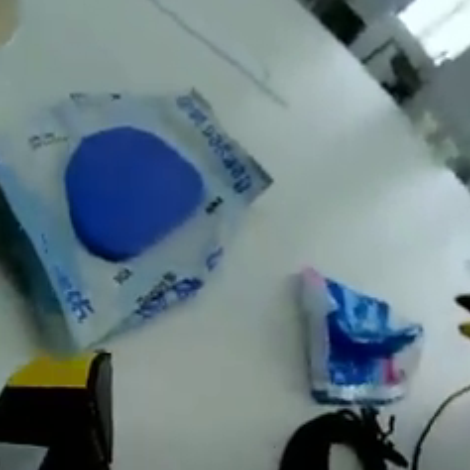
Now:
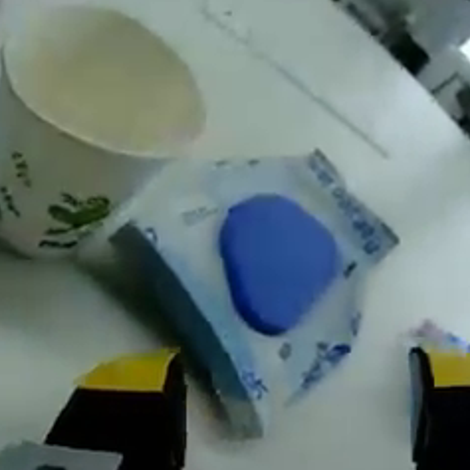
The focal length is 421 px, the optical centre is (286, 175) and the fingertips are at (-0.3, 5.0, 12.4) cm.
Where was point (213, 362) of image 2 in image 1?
[34, 277]
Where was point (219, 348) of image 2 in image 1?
[38, 263]
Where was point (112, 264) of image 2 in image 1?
out of view
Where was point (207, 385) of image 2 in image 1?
[28, 299]
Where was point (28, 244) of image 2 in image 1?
out of view
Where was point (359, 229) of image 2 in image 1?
[230, 167]
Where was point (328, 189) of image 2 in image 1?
[199, 127]
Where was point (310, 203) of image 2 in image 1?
[177, 139]
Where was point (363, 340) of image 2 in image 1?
[225, 277]
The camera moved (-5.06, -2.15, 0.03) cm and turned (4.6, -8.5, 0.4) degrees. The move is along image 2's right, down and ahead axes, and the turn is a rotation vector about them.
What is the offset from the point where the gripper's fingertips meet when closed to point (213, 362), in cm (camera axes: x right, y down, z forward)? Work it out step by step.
Match in image 1: (34, 277)
Lens distortion: too large to triangulate
Depth by eye ~ 15.7 cm
Right of the camera ~ -3.0 cm
Down from the camera ~ 7.6 cm
From the fingertips = (right, down, depth) - fingertips = (-3.0, 7.6, 15.7) - (-0.3, 5.0, 12.4) = (-2.7, 2.6, 3.3) cm
Between the fingers? no
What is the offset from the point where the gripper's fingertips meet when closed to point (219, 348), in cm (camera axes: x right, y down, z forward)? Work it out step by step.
Match in image 1: (38, 263)
Lens distortion: too large to triangulate
Depth by eye ~ 15.6 cm
Right of the camera ~ -2.7 cm
Down from the camera ~ 6.8 cm
From the fingertips = (right, down, depth) - fingertips = (-2.7, 6.8, 15.6) - (-0.3, 5.0, 12.4) = (-2.4, 1.8, 3.2) cm
Between the fingers? no
